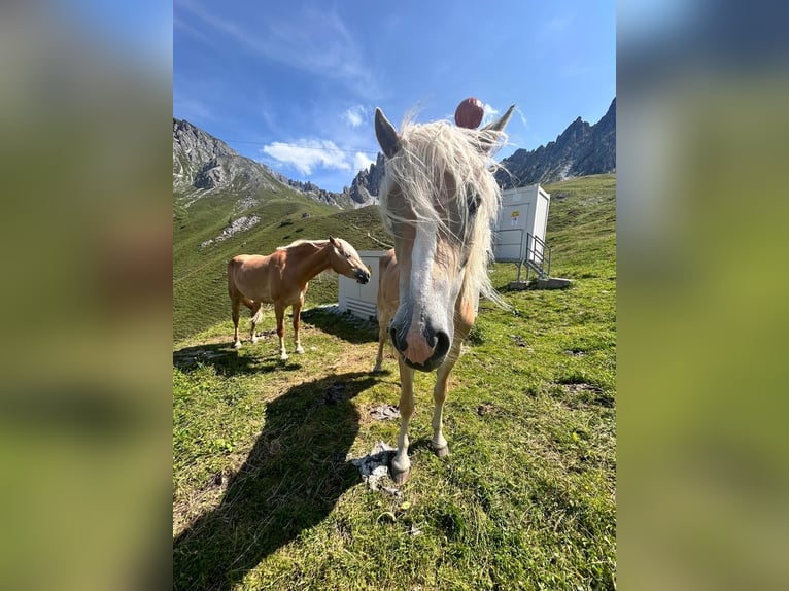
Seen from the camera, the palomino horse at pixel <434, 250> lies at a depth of 124 cm.
